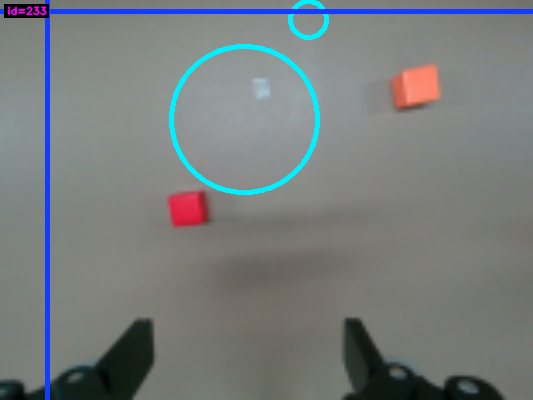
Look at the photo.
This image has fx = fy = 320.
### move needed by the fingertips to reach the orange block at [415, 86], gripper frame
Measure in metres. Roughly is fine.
right by 0.23m; up by 0.21m; forward by 0.33m

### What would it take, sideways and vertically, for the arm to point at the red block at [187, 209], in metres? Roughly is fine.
left by 0.12m; up by 0.02m

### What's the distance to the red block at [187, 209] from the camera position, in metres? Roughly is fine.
0.50m

